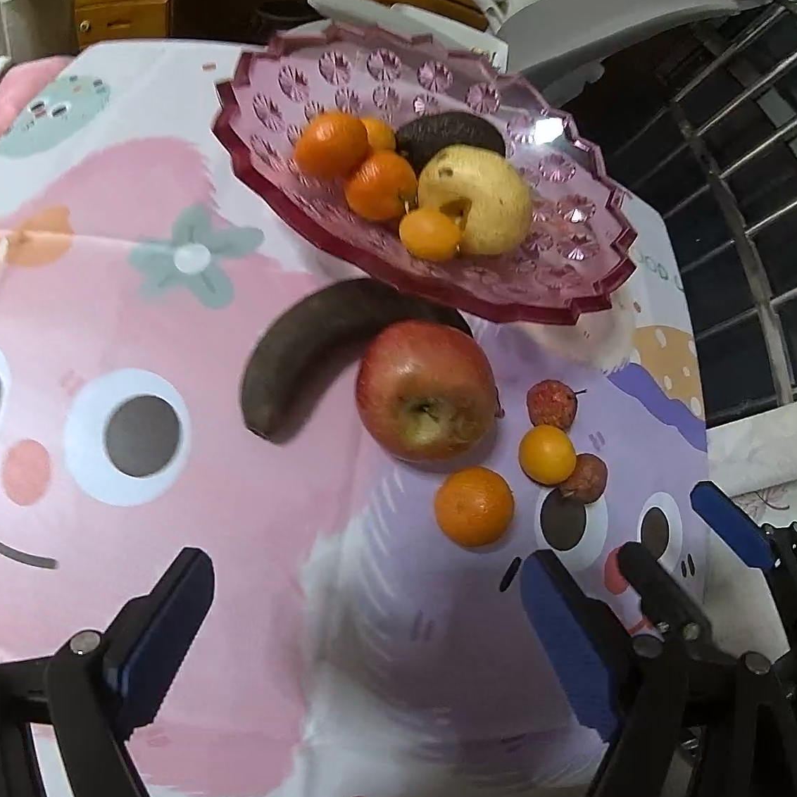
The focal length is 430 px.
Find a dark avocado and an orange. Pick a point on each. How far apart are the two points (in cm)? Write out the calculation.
Dark avocado: pixel (421, 138), depth ≈ 23.0 cm
Orange: pixel (476, 497), depth ≈ 19.7 cm
Offset in the image plane ≈ 22.3 cm
Depth offset = 23.0 - 19.7 = 3.3 cm
Distance = sqrt(offset in the image plane^2 + depth offset^2) = sqrt(22.3^2 + 3.3^2) = 22.5 cm
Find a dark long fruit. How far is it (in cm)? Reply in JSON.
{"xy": [347, 312], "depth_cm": 20.6}
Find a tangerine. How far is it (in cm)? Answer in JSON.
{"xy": [331, 148], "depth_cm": 19.7}
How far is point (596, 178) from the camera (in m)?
0.246
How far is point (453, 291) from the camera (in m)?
0.175
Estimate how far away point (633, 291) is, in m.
0.319
